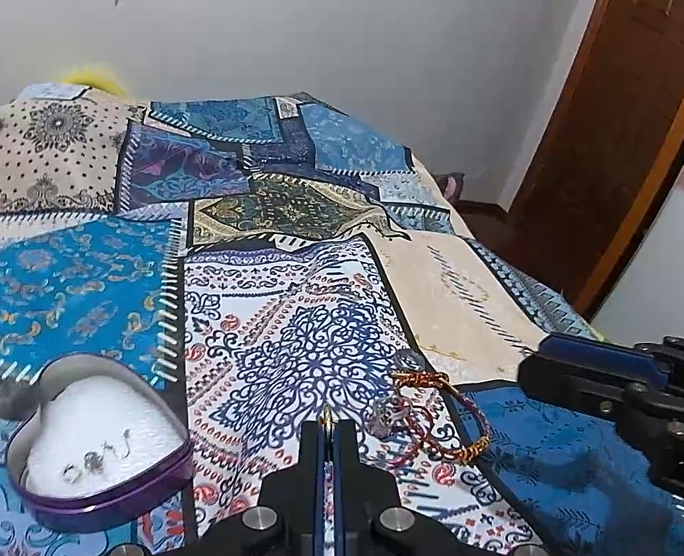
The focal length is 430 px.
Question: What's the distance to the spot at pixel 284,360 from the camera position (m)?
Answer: About 0.263 m.

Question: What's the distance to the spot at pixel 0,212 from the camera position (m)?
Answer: About 0.427 m.

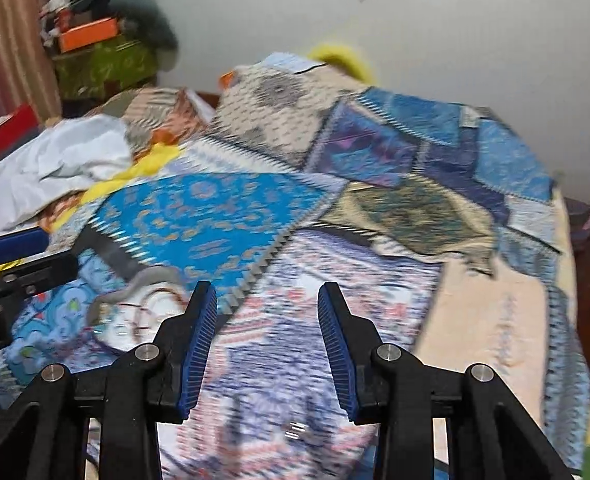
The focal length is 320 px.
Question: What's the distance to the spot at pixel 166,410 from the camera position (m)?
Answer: About 0.063 m.

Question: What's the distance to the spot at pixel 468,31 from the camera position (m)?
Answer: About 0.974 m.

